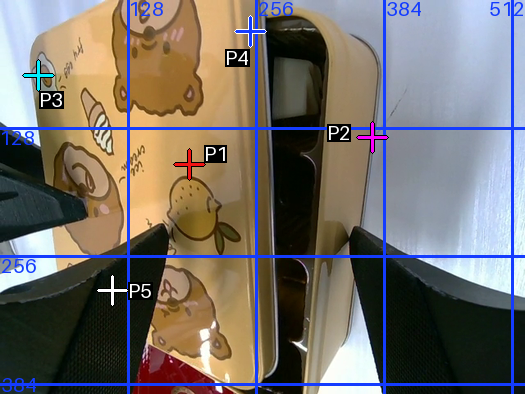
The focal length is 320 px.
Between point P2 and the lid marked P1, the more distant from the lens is point P2.
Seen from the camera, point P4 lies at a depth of eleven centimetres.
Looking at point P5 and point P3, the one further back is point P3.
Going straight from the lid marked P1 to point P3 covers fourteen centimetres.
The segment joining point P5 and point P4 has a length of nine centimetres.
